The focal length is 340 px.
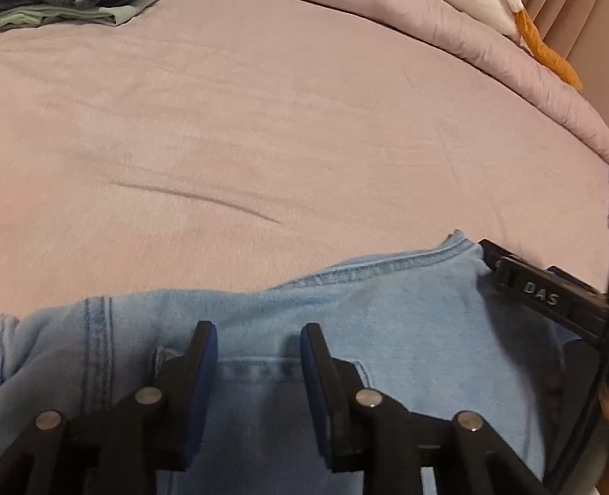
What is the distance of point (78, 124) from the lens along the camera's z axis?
17.7 cm

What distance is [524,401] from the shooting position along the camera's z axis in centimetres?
15.9

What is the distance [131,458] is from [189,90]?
24.3 centimetres

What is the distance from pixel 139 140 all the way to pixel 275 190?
92 millimetres

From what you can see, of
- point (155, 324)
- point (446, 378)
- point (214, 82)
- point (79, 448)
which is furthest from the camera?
point (214, 82)

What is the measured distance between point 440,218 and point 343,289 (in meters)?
0.113

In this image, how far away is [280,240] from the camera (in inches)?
6.92

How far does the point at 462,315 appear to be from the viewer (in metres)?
0.175

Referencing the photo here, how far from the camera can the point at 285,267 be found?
0.168 m

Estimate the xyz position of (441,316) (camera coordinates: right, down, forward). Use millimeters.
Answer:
(74, 36, 169)

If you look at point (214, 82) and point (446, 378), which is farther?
point (214, 82)

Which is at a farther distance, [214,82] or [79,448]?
[214,82]

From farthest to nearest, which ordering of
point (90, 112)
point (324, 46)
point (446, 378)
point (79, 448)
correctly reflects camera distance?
1. point (324, 46)
2. point (90, 112)
3. point (446, 378)
4. point (79, 448)

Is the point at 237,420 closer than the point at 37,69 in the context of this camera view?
Yes

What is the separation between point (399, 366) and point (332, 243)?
7.5cm

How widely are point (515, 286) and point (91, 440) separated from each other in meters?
0.210

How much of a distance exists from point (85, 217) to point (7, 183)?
6.5 centimetres

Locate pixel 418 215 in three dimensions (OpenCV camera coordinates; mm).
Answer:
(78, -22, 223)

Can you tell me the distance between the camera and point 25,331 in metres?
0.100

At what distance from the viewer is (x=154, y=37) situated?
264 millimetres

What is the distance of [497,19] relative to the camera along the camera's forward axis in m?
0.607

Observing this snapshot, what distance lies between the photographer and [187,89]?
8.87 inches

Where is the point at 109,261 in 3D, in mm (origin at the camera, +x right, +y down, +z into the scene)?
(-90, 6, 139)
